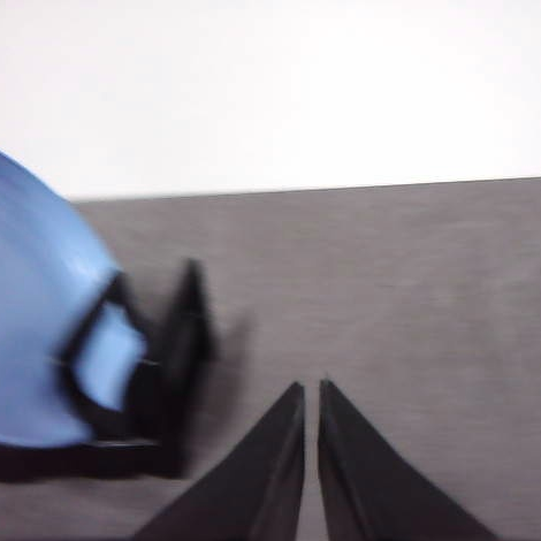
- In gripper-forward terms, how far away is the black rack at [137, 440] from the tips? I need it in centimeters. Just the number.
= 13.2
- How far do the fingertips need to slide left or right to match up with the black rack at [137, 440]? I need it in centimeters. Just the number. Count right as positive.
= -9.6
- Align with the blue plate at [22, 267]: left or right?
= left
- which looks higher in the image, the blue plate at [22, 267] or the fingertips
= the blue plate at [22, 267]
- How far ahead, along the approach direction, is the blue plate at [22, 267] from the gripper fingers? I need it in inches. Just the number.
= 8.8
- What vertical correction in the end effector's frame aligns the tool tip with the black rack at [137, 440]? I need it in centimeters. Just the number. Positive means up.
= -11.8
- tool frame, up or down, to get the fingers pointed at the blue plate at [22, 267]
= down
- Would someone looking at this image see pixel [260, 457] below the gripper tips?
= yes
